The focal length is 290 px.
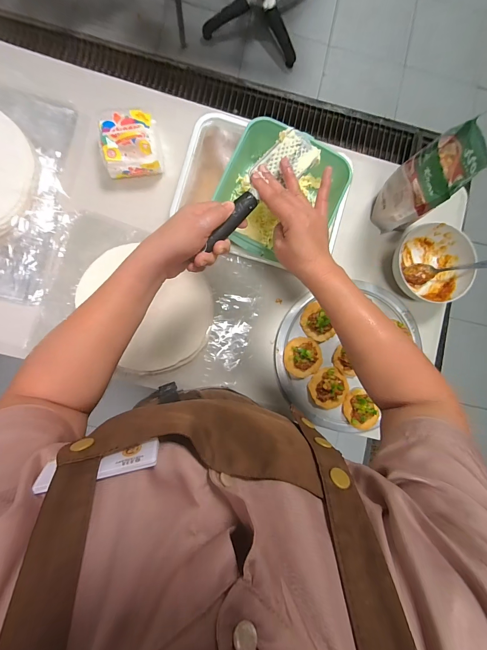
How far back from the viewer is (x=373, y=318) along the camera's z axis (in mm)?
358

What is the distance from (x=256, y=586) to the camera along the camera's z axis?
0.458 ft

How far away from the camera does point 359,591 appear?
15.9 centimetres

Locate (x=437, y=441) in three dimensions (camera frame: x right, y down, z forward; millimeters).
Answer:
(175, 105, 264)

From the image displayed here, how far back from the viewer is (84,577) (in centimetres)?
14.6

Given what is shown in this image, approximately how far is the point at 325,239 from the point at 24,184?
1.849 feet

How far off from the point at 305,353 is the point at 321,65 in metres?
1.776

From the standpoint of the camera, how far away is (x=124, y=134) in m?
0.538

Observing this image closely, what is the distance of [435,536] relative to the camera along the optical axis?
182 millimetres

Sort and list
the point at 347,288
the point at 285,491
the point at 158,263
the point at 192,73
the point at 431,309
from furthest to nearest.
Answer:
the point at 192,73 → the point at 431,309 → the point at 347,288 → the point at 158,263 → the point at 285,491

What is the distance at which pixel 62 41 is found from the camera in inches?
56.95

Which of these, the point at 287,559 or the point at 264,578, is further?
the point at 287,559

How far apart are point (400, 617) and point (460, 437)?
0.597 feet

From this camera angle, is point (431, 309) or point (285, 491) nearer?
point (285, 491)

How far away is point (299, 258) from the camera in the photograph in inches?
14.39

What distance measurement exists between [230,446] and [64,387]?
188mm

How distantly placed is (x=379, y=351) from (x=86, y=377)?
329mm

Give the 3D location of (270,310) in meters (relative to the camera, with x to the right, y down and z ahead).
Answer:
(0.058, -0.030, 0.621)

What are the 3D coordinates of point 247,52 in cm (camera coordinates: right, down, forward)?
(2.2, -144.8, 155.6)

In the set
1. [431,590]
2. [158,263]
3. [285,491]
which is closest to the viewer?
[431,590]

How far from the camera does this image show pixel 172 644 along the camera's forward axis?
0.126 meters

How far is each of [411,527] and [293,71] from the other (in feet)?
6.854

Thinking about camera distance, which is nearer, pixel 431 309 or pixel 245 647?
pixel 245 647
